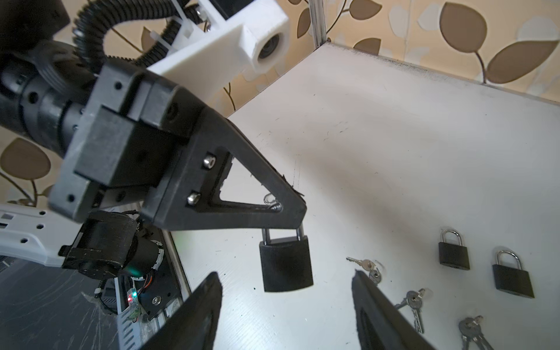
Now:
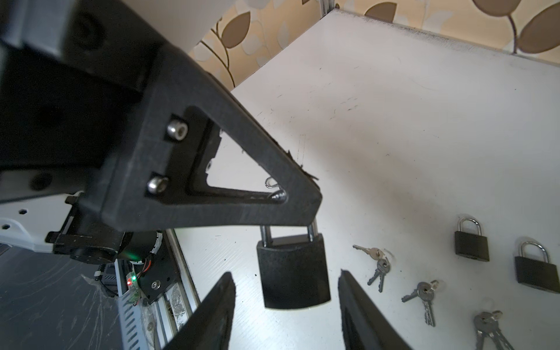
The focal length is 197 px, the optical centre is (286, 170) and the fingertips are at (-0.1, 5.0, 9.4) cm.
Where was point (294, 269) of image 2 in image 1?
[286, 261]
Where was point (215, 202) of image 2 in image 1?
[232, 211]
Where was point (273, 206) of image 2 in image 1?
[272, 215]
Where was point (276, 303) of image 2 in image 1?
[273, 287]
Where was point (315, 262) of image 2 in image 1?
[301, 256]
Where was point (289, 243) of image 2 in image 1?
[283, 242]
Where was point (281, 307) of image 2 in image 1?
[276, 290]
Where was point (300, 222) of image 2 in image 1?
[291, 225]
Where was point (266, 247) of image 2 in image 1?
[266, 245]
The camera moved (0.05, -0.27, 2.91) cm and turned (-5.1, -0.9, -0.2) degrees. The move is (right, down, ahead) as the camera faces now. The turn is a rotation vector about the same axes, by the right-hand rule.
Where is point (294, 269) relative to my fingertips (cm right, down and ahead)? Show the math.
In image 1: (286, 261)
Lens distortion: small
Corrected for the turn = (286, 261) rotated by (5.1, 0.9, 0.2) degrees = (289, 241)
Parallax in y = 241 - 269 = -28 px
Pixels from centre = 241 - 170 = 71 px
Depth = (focal length × move down - pixels from centre × move ahead) / parallax = (197 × (-0.27) - 71 × 2.91) / (-28) = (-53.19 - 206.61) / (-28) = -259.8 / (-28) = 9.3 cm
Right of the camera ≈ 0.4 cm
Down from the camera ≈ 4.4 cm
From the fingertips = (right, down, depth) - fingertips = (0.4, 4.4, 9.3) - (-0.1, 5.0, 9.4) = (0.5, -0.6, -0.1) cm
Between the fingers? yes
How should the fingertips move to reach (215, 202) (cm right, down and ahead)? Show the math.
In image 1: (232, 211)
Lens distortion: small
Corrected for the turn = (232, 211) rotated by (5.1, 0.9, 0.2) degrees = (236, 193)
Parallax in x = 236 - 215 = 21 px
Pixels from centre = 236 - 286 = -50 px
Depth = (focal length × move right - pixels from centre × move ahead) / parallax = (197 × 0.05 - (-50) × 2.91) / 21 = (9.85 - (-145.5)) / 21 = 155.35 / 21 = 7.4 cm
Right of the camera = (x - centre x) × depth / focal length = (215 - 286) × 7.4 / 197 = -2.7 cm
Down from the camera = (y - centre y) × depth / focal length = (202 - 170) × 7.4 / 197 = 1.2 cm
From the fingertips = (right, down, depth) - fingertips = (-2.7, 1.2, 7.4) - (-0.1, 5.0, 9.4) = (-2.6, -3.8, -2.0) cm
Between the fingers? no
